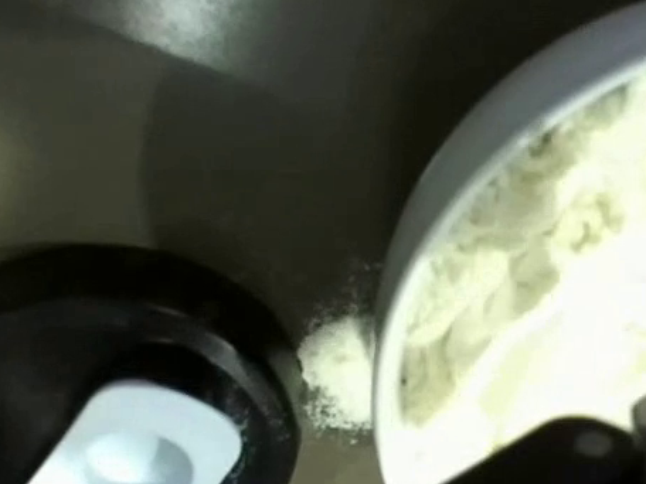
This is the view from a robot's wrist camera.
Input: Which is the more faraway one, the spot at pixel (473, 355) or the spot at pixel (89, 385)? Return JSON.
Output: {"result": "spot at pixel (89, 385)"}
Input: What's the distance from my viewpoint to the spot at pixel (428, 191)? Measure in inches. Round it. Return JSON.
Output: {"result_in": 8}
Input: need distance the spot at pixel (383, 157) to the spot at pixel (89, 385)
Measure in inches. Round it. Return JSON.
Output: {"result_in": 3}
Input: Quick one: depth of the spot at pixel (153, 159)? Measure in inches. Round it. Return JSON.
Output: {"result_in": 10}
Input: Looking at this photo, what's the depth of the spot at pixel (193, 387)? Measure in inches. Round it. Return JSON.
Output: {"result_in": 9}
